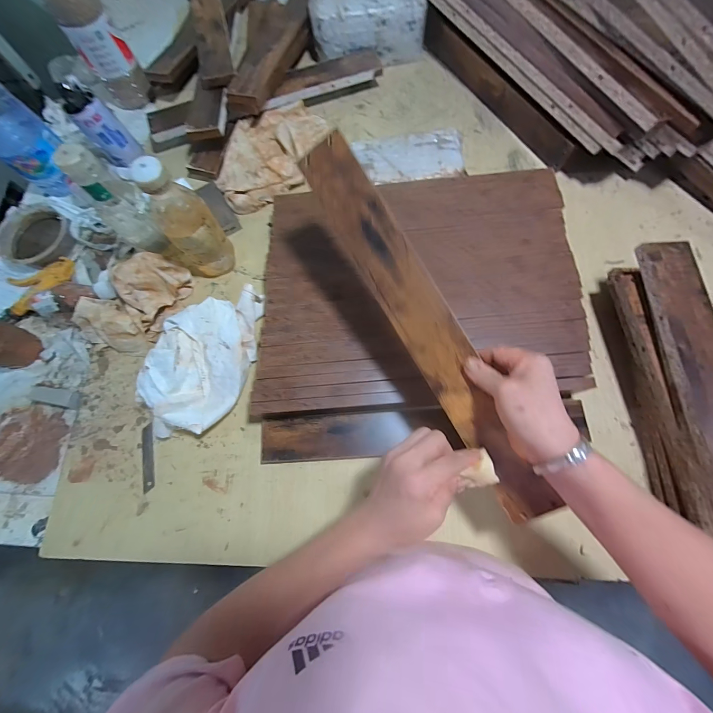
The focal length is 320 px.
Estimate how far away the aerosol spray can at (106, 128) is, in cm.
60.0
